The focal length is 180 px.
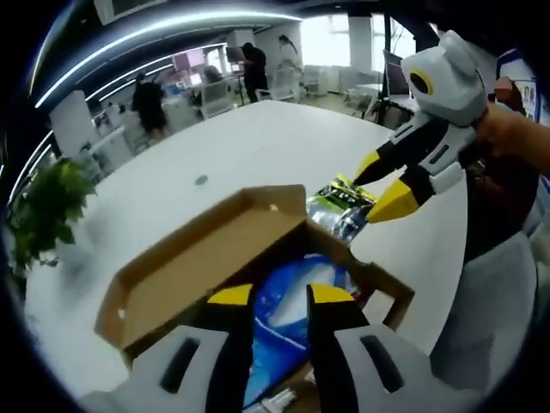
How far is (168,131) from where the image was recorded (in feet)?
7.236

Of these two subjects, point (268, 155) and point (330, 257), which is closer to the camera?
point (330, 257)

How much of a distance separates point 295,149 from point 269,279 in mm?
406

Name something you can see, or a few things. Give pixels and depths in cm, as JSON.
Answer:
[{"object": "blue-and-white soft plastic packet", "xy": [296, 301], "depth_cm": 18.1}, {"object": "white round table", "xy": [249, 147], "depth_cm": 54.6}]

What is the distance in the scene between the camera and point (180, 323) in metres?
0.138

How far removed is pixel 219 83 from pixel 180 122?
0.912m

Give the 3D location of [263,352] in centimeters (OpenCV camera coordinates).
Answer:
(-2.0, 15.9, 14.8)

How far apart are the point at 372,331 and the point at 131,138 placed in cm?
319.5

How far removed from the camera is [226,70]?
2.852 metres

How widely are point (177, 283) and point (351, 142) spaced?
57.3 cm

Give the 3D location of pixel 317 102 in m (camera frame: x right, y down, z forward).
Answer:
(0.785, -2.241, 3.492)

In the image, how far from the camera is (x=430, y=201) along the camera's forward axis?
32.0cm

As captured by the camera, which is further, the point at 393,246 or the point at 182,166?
the point at 182,166

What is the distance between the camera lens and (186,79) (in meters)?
2.269

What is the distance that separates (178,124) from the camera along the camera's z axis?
2.319 metres

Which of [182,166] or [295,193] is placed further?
[182,166]

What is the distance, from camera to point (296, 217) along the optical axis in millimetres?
223

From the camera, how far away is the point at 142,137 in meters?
2.074
